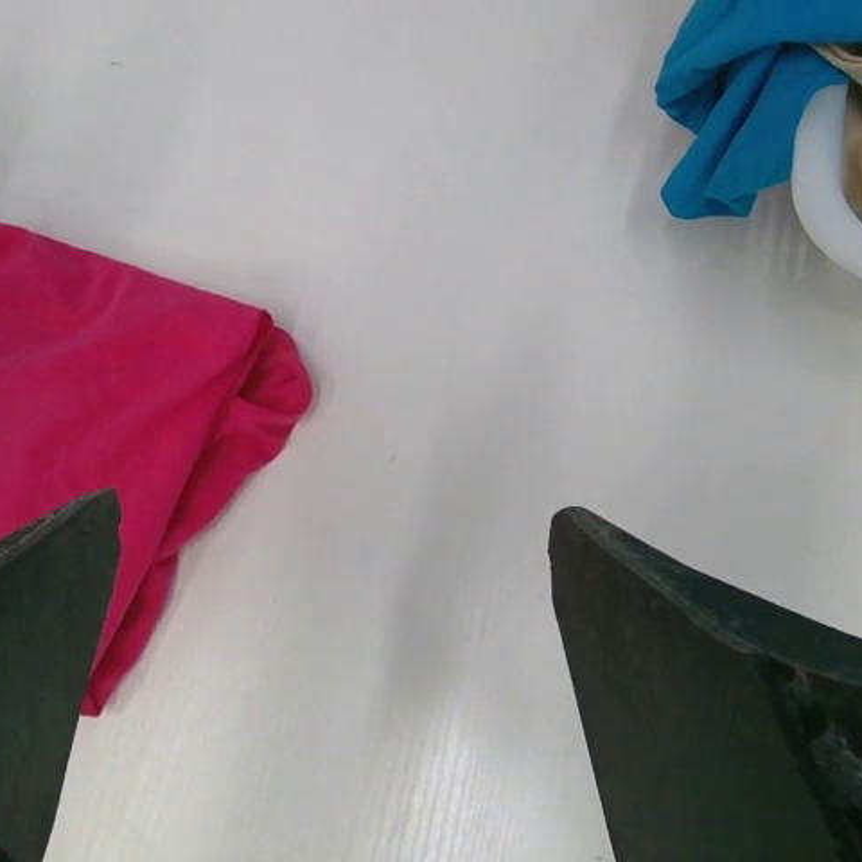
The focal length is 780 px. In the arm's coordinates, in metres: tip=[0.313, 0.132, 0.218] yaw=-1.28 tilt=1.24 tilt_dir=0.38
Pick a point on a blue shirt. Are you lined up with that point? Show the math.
Blue shirt: pixel (769, 130)
Spot straight below the gripper: (464, 626)
Offset right in the image ≈ 0.123 m
Offset up in the image ≈ 0.147 m
Image right, in the arm's axes = (cos(yaw), sin(yaw)) = (cos(-1.28), sin(-1.28)) = (0.287, -0.958)
Image up, in the arm's axes = (-sin(yaw), cos(yaw)) = (0.958, 0.287)
Move = offset right × image right + offset up × image up = 0.123 × (0.287, -0.958) + 0.147 × (0.958, 0.287) = (0.176, -0.076) m
Target = tip + move = (0.313, 0.132) + (0.176, -0.076) = (0.489, 0.056) m
Length of the move = √(0.176² + (-0.076)²) = 0.192 m
Lined up (within 0.02 m)? 0.192 ≥ 0.02, so no
